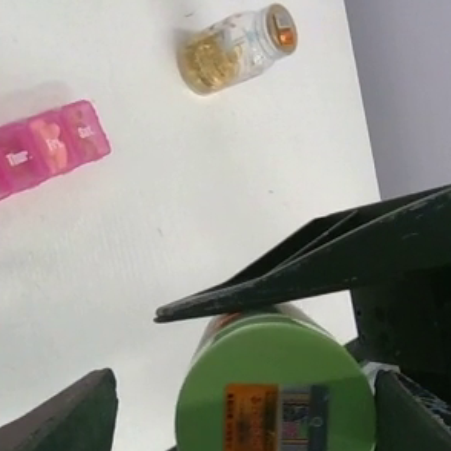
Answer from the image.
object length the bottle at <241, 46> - 10.2cm
